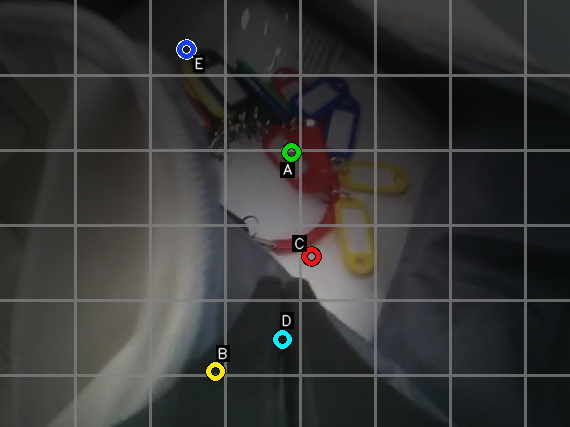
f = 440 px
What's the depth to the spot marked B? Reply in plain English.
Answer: Around 7.3 cm.
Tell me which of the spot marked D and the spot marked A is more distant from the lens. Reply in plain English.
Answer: The spot marked A sits farther back.
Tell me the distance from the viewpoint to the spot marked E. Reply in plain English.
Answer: Its depth is about 26.6 cm.
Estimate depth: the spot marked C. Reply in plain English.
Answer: It's 24.2 cm away.
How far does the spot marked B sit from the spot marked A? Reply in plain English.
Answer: Estimated: 19.1 cm.
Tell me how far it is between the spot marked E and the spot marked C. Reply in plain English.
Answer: Around 14.5 cm.
